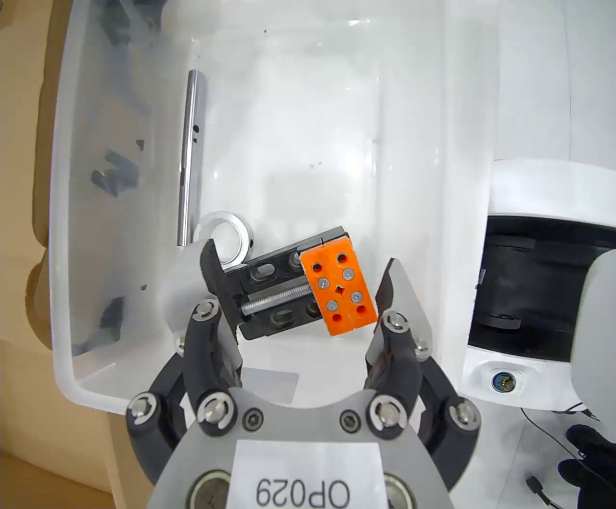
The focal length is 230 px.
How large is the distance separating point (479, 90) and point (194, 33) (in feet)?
0.837

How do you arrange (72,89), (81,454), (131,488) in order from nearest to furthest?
(72,89) < (131,488) < (81,454)

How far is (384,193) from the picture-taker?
186 millimetres

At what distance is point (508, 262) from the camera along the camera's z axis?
0.519 m

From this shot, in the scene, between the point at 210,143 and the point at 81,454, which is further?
the point at 81,454

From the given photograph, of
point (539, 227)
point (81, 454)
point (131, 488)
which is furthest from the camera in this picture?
point (539, 227)

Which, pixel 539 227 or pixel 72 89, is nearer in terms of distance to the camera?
pixel 72 89

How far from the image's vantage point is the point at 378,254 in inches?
7.39

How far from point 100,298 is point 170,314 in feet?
0.311

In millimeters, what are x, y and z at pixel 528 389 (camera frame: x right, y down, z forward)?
(503, 282, 453)

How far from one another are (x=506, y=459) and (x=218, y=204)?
1281 millimetres

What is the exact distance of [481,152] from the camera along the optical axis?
0.573 ft

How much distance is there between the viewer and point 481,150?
6.87 inches

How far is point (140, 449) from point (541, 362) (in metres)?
0.696

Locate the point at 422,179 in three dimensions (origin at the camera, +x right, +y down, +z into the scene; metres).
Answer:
(0.102, -0.064, 0.182)

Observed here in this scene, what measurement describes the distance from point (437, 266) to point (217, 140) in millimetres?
215

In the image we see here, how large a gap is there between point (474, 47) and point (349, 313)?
0.788 feet

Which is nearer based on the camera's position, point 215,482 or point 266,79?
point 215,482

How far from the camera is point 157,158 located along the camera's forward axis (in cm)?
20.4

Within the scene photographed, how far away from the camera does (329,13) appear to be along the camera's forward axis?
7.30 inches

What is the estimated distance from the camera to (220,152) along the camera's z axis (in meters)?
0.200

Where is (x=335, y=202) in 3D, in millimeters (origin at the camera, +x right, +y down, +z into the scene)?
(33, -47, 191)

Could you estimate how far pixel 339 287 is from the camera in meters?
0.141
